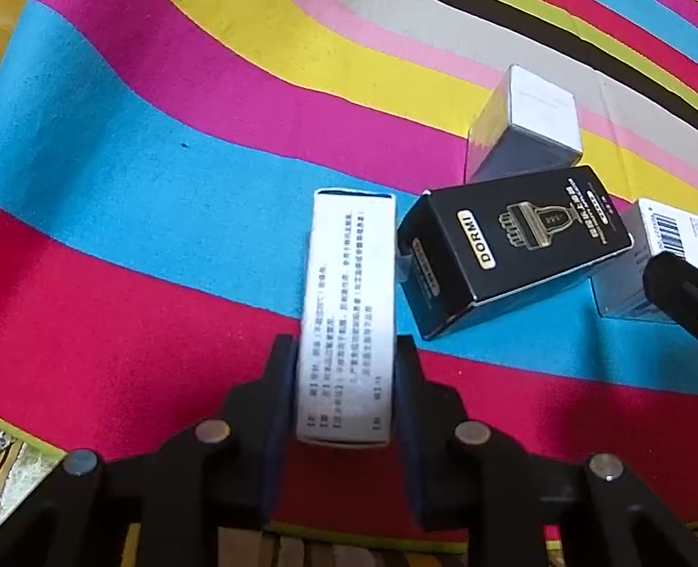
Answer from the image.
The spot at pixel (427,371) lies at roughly 15.0 centimeters from the camera.
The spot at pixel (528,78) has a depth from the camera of 16.1 centimeters.
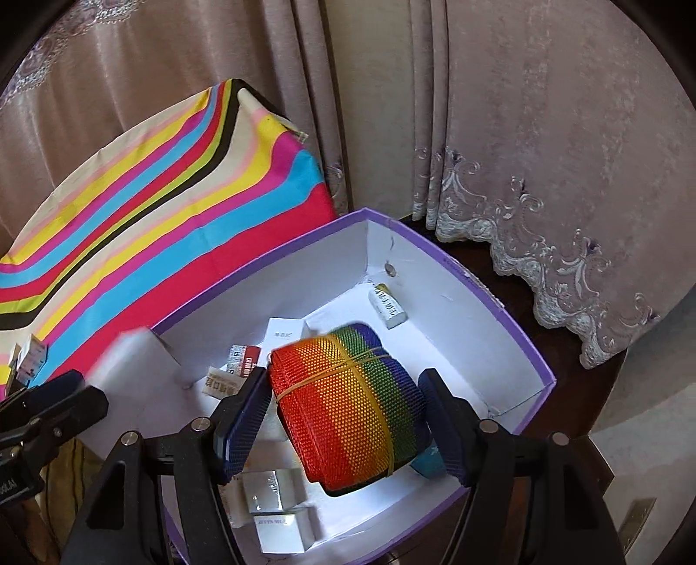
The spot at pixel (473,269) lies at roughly 93.8 centimeters from the camera.
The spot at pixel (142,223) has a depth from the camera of 35.6 centimeters.
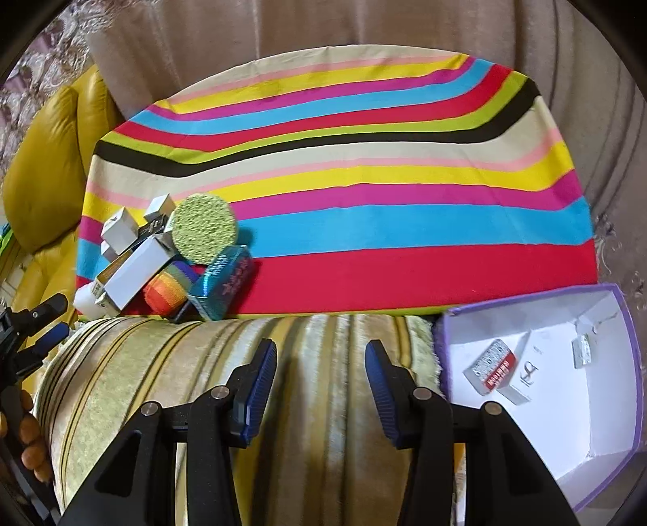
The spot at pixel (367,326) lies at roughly 17.0 centimeters from the camera.
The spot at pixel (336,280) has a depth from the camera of 22.5 centimeters.
